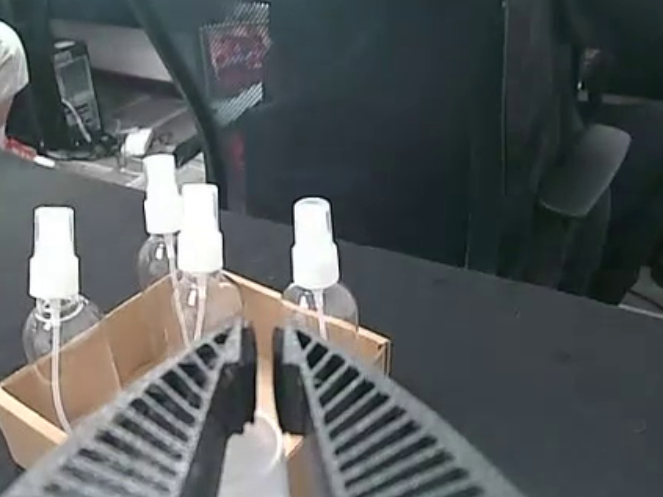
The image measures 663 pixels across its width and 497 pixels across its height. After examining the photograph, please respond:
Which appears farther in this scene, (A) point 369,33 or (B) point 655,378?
(A) point 369,33

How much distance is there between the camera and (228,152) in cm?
73.4

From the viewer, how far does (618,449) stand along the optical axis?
378 mm

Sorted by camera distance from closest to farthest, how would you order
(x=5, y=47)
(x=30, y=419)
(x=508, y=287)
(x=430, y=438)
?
(x=430, y=438) → (x=30, y=419) → (x=508, y=287) → (x=5, y=47)

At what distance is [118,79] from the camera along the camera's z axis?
2428 millimetres

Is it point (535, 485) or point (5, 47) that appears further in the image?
point (5, 47)

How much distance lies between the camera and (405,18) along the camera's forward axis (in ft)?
1.891

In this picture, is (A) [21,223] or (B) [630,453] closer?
(B) [630,453]

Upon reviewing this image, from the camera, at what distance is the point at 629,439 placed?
15.05 inches

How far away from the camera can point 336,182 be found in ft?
2.309

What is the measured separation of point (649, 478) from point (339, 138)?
1.334 ft

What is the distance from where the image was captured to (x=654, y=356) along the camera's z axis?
16.94 inches

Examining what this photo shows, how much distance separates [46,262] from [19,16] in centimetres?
198.5

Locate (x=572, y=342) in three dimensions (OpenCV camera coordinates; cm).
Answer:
(14.6, 5.7, 44.2)

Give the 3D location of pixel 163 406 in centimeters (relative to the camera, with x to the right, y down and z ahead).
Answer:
(-2.5, 2.4, 10.7)

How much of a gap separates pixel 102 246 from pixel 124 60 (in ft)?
6.601

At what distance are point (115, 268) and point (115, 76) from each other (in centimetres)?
209.3

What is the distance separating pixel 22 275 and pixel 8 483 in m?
0.184

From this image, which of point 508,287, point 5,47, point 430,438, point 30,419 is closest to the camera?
point 430,438

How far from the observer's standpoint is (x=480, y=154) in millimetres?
645

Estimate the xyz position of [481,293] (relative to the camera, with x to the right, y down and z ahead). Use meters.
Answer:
(0.100, 0.030, 0.481)

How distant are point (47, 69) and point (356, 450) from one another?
224.5cm

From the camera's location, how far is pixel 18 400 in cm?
36.5
